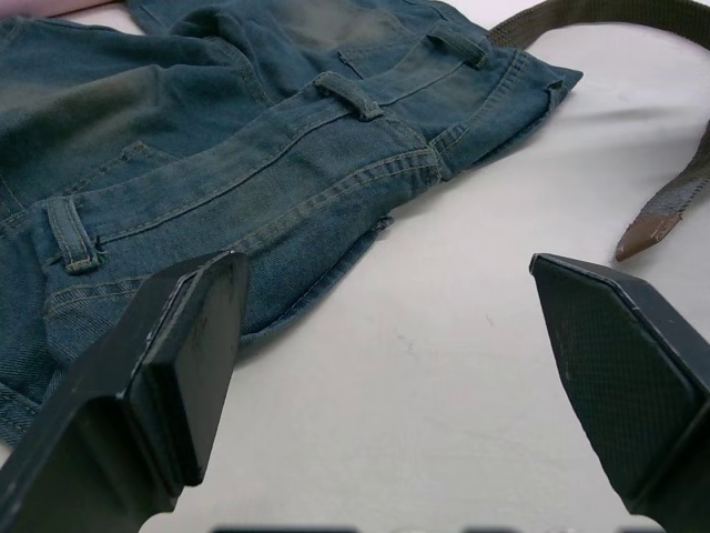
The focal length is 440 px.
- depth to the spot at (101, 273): 0.21 meters
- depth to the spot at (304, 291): 0.22 meters
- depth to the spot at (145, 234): 0.23 meters
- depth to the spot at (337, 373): 0.20 meters
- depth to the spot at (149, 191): 0.25 meters
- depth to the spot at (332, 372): 0.20 meters
